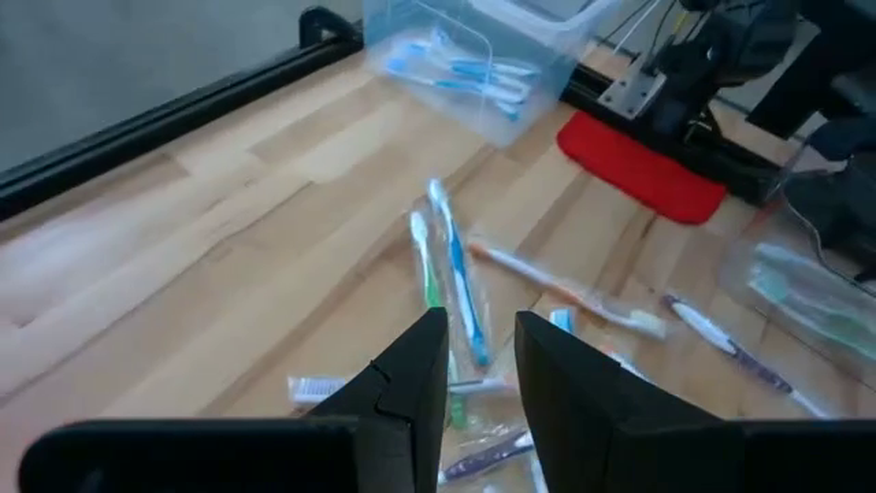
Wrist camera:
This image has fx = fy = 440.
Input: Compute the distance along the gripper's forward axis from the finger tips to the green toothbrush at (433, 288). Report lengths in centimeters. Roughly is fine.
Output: ~23 centimeters
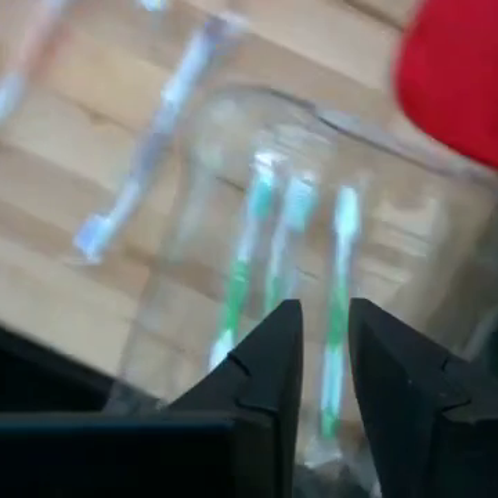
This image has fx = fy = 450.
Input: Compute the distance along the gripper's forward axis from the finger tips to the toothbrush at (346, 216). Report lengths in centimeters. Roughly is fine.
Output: ~19 centimeters
